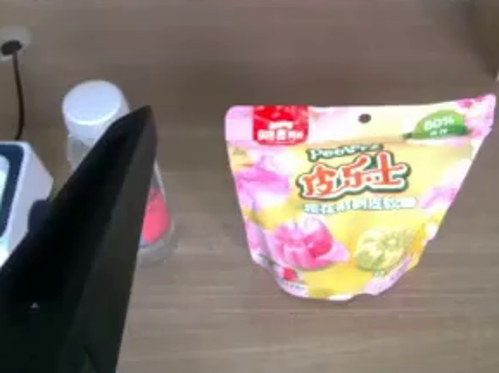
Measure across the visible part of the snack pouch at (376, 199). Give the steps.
Physical span ≈ 15.4 cm
Opposite edges: (238, 205), (454, 196)
Span in pixels = sqrt((454 - 238)^2 + (205 - 196)^2) = 216 px
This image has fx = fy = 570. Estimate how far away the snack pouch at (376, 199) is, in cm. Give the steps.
Depth = focal length * physical span / span in pixels = 570 * 15.4 / 216 = 40.6 cm
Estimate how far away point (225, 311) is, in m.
0.484
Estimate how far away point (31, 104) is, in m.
0.606
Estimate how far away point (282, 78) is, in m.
0.641
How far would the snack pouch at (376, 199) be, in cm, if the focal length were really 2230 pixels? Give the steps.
Depth = focal length * physical span / span in pixels = 2230 * 15.4 / 216 = 159.0 cm
